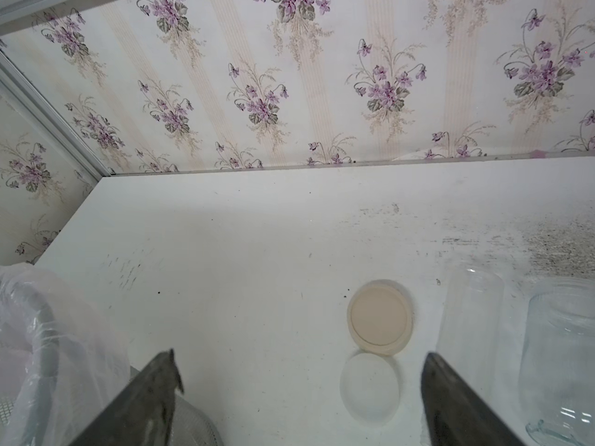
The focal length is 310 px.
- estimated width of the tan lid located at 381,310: 8 cm
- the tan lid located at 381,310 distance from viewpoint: 40 cm
